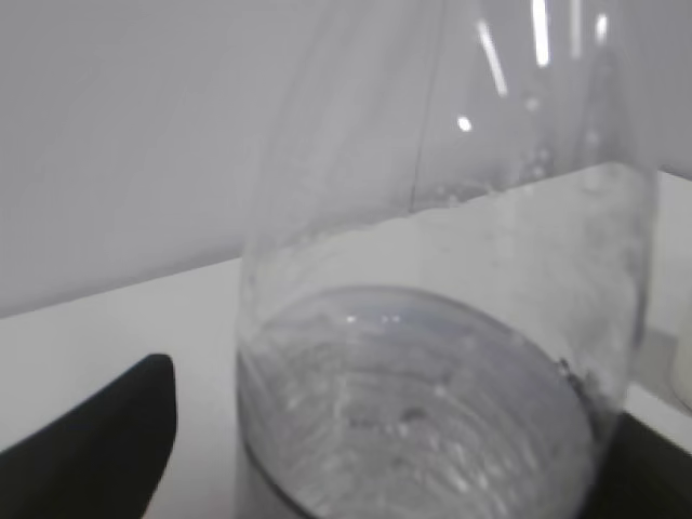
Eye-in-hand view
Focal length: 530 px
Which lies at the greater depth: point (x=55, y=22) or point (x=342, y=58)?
point (x=342, y=58)

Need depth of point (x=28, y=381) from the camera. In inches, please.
10.2 in

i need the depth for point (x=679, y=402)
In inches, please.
11.3 in

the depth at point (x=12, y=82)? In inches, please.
10.7 in

